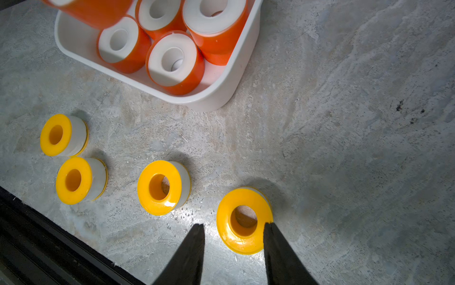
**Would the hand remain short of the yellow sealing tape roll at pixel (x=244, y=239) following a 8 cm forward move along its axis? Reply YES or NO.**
NO

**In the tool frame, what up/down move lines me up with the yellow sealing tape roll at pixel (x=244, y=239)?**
It's 6.1 cm down.

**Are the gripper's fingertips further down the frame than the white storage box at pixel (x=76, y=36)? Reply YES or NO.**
YES.

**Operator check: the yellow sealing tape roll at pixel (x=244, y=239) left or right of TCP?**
From what I can see, right.

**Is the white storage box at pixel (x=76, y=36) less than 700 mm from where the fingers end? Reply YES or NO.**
YES

